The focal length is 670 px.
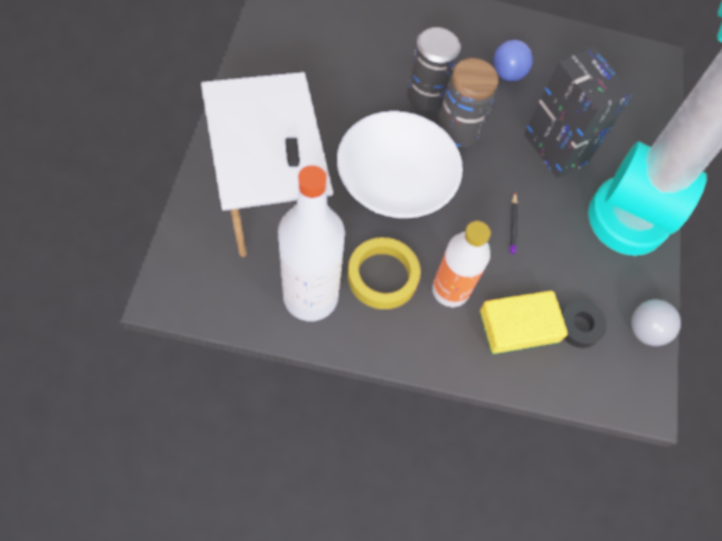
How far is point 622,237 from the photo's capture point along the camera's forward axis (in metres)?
1.00

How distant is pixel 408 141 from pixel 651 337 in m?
0.47

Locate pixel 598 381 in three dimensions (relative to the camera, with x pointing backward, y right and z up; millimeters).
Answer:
(-937, 341, -159)

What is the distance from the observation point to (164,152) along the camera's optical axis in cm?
178.1

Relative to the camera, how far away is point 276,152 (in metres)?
0.87

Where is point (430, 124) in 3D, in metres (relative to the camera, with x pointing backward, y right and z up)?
(-1.051, 0.108, 0.226)

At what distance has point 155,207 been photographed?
5.609ft

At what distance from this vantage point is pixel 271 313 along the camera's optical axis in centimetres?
94.7

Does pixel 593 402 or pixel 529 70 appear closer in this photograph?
pixel 593 402

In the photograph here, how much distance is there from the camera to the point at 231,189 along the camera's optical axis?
83.8 cm

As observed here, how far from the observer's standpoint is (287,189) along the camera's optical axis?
844 millimetres

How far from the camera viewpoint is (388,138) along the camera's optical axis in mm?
1070

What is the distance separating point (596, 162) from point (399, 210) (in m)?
0.35

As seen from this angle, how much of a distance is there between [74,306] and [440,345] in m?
1.00

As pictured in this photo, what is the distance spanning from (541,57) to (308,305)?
64.8 cm
